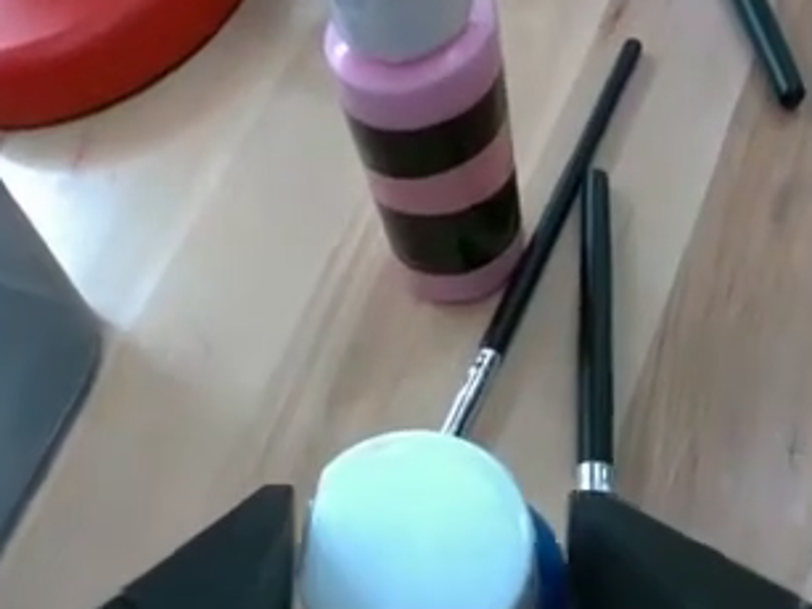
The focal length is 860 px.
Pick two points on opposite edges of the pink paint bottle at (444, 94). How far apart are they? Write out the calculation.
Physical span ≈ 3.2 cm
Opposite edges: (344, 112), (503, 85)
Span in the image = sqrt((503 - 344)^2 + (112 - 85)^2) = 161 px
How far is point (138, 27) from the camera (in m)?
0.27
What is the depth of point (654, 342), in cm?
20.3
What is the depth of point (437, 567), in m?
0.09
